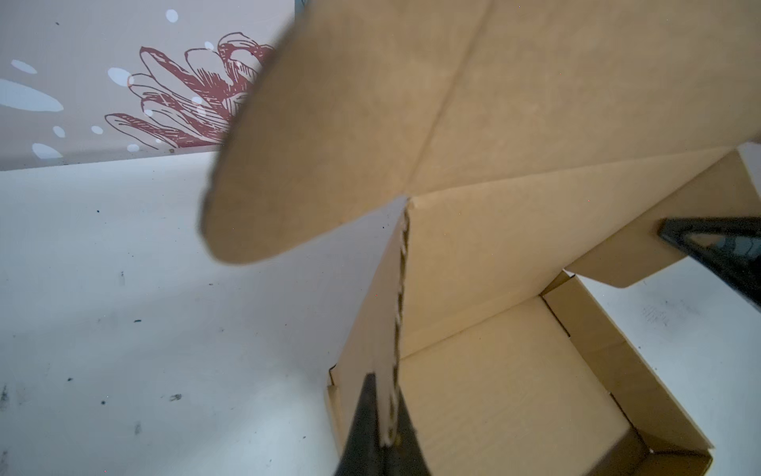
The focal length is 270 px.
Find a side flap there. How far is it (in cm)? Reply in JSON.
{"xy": [659, 419], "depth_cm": 24.5}
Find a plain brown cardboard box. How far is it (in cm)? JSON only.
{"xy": [556, 123], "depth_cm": 6.9}
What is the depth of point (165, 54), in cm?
29.4
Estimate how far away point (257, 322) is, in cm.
24.0
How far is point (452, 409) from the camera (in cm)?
23.0
